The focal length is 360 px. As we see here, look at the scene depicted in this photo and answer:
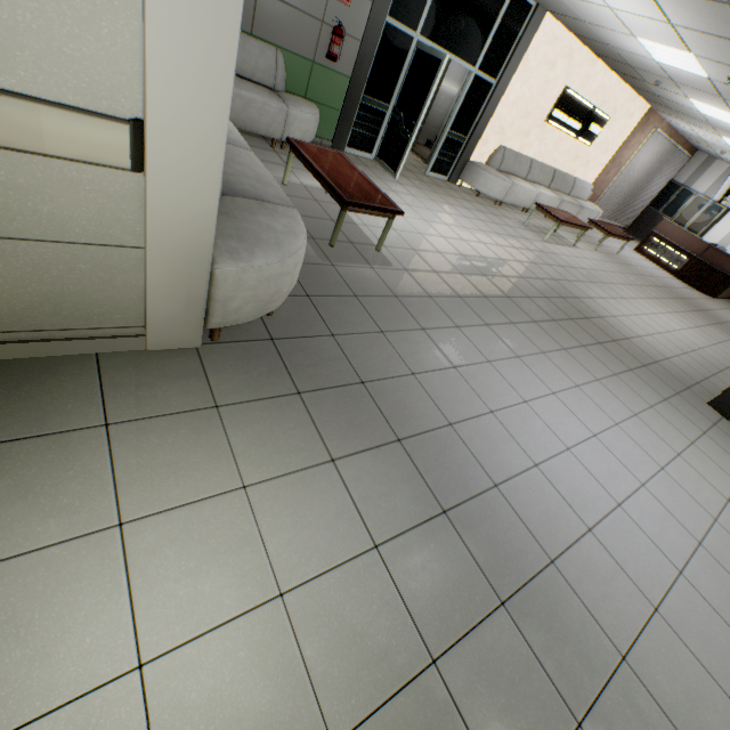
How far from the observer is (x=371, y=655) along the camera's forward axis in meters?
1.48

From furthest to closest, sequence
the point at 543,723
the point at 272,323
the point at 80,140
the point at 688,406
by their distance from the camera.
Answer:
the point at 688,406, the point at 272,323, the point at 543,723, the point at 80,140

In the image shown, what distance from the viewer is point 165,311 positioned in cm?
198

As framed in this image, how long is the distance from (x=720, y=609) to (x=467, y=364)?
7.57ft

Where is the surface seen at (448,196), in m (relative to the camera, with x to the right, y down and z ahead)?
(1.78, -3.57, 7.75)

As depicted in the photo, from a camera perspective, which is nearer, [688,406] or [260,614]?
[260,614]

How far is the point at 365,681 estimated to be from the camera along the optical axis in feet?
4.62

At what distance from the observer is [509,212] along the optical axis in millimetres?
9000

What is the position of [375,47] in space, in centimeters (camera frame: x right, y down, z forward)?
(18, -526, 604)

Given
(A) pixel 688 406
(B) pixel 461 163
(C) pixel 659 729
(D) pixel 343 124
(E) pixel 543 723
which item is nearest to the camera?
(E) pixel 543 723

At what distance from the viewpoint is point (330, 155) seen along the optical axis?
177 inches

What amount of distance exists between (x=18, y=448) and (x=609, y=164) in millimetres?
14985

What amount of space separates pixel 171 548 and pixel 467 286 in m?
4.13

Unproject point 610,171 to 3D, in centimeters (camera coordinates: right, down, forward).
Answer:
(792, -623, 1177)

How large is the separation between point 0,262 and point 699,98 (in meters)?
11.1

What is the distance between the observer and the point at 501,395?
3166 millimetres

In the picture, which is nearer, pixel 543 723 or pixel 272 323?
pixel 543 723

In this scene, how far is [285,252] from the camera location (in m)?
2.29

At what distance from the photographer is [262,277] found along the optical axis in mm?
2178

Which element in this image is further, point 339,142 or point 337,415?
point 339,142

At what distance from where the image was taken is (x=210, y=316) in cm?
214

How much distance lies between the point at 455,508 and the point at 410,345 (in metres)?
1.46

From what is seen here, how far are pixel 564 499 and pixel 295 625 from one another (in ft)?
6.54
